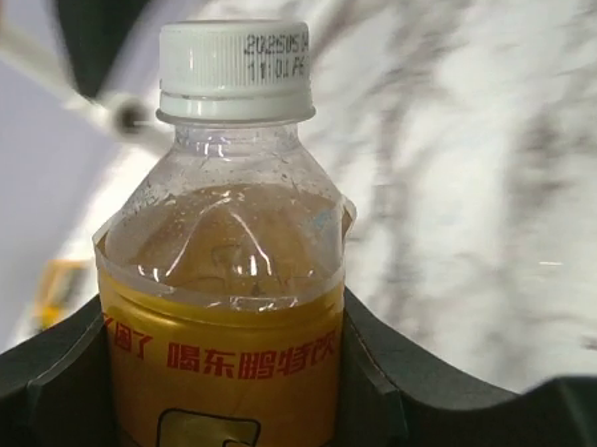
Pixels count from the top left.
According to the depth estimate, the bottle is 9 cm from the camera.
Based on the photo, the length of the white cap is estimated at 3 cm.
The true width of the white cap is 2 cm.
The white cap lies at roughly 9 cm from the camera.
